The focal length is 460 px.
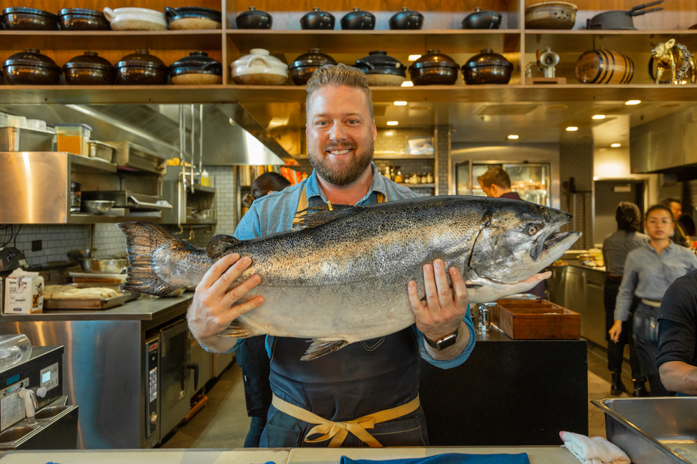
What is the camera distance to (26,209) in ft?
11.4

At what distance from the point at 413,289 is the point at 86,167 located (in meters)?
3.89

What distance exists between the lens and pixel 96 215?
3965mm

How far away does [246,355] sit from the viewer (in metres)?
2.64

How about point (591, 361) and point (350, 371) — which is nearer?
point (350, 371)

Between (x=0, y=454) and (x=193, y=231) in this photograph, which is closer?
(x=0, y=454)

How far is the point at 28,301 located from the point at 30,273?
8.0 inches

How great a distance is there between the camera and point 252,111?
3.78 m

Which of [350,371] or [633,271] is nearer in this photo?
[350,371]

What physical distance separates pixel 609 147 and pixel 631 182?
0.90m

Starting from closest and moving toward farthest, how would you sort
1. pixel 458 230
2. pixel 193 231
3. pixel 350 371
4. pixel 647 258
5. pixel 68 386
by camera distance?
pixel 458 230
pixel 350 371
pixel 68 386
pixel 647 258
pixel 193 231

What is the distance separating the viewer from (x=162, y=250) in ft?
4.19

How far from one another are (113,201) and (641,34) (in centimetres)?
454

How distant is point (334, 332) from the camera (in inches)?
49.1

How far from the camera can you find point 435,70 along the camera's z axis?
3408 mm

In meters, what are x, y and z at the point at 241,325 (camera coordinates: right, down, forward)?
(-0.30, 0.26, 1.30)

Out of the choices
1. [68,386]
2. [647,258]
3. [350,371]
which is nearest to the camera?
[350,371]

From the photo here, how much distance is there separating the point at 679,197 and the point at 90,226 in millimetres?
8985

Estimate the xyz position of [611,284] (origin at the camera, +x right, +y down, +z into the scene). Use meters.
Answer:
(2.92, 0.58, 5.16)

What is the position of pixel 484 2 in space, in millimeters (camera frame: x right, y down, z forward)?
(1045, -1768, 3584)

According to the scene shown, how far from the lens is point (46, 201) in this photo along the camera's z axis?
3.48 metres

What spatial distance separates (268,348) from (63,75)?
3116mm

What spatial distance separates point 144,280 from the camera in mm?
1271
